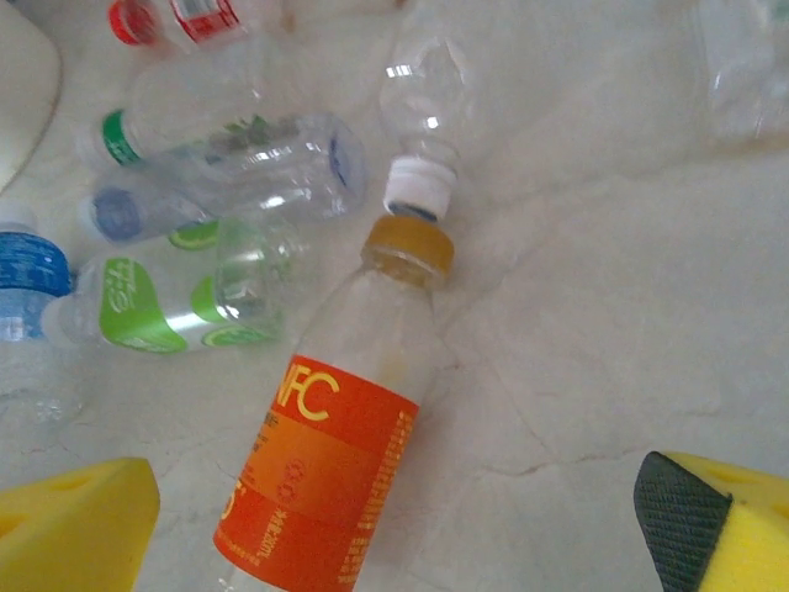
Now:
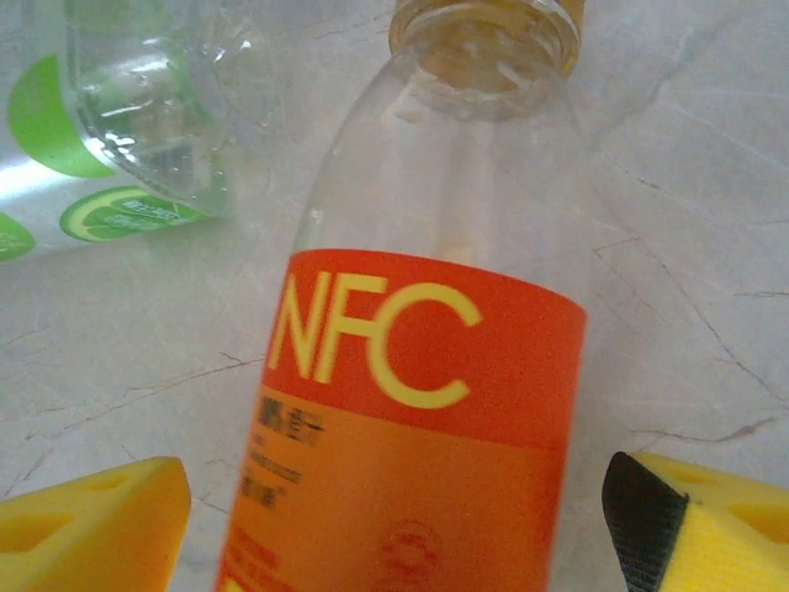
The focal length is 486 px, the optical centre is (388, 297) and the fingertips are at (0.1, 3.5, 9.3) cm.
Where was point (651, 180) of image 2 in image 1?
[494, 329]
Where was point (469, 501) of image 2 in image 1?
[319, 456]
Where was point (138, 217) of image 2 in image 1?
[236, 337]
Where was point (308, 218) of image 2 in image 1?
[302, 339]
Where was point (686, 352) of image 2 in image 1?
[504, 424]
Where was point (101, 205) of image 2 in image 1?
[220, 333]
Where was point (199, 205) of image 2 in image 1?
[266, 333]
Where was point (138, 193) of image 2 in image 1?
[237, 328]
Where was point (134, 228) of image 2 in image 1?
[234, 342]
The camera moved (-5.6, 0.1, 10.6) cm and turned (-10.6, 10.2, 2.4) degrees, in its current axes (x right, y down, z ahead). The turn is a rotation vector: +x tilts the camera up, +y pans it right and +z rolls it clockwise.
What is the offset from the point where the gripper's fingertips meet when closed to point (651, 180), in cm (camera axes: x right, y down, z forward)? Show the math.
In image 1: (494, 329)
Lens distortion: small
Corrected for the turn = (494, 329) rotated by (10.6, -10.2, -2.4) degrees = (405, 236)
Shift in x = 405 − 651 = -246 px
Pixels from centre = 405 − 388 = 17 px
Depth = (focal length × move right − pixels from centre × move ahead) ÷ shift = (486 × (-5.6) − 17 × 10.6) ÷ (-246) = (-2721.6 − 180.2) ÷ (-246) = -2901.8 ÷ (-246) = 11.8 cm
Right of the camera = (x − centre x) × depth ÷ focal length = (651 − 388) × 11.8 ÷ 486 = 6.4 cm
Down from the camera = (y − centre y) × depth ÷ focal length = (180 − 297) × 11.8 ÷ 486 = -2.8 cm
Offset = (right, down, depth) − fingertips = (6.4, -2.8, 11.8) − (0.1, 3.5, 9.3) = (6.3, -6.3, 2.5) cm
Would closing now pinch that exact spot? no
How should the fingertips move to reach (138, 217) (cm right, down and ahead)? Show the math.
In image 1: (236, 337)
Lens distortion: small
Corrected for the turn = (236, 337) rotated by (10.6, -10.2, -2.4) degrees = (134, 255)
Shift in y = 255 − 217 = 38 px
Pixels from centre = 255 − 297 = -42 px
Depth = (focal length × move down − pixels from centre × move ahead) ÷ shift = (486 × 0.1 − (-42) × 10.6) ÷ 38 = (48.6 − (-445.2)) ÷ 38 = 493.8 ÷ 38 = 13.0 cm
Right of the camera = (x − centre x) × depth ÷ focal length = (138 − 388) × 13.0 ÷ 486 = -6.7 cm
Down from the camera = (y − centre y) × depth ÷ focal length = (217 − 297) × 13.0 ÷ 486 = -2.1 cm
Offset = (right, down, depth) − fingertips = (-6.7, -2.1, 13.0) − (0.1, 3.5, 9.3) = (-6.8, -5.6, 3.7) cm
Would closing now pinch that exact spot? no
